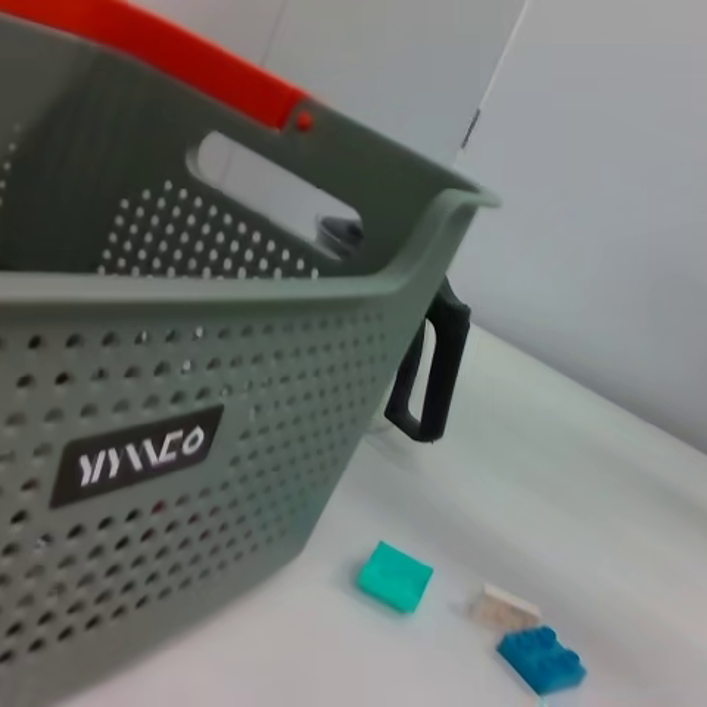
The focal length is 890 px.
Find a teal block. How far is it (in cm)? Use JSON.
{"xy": [395, 575], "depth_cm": 43.7}
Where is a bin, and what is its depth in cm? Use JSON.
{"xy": [161, 427], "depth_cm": 25.4}
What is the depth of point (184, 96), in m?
0.46
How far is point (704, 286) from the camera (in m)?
0.88
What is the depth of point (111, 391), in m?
0.23
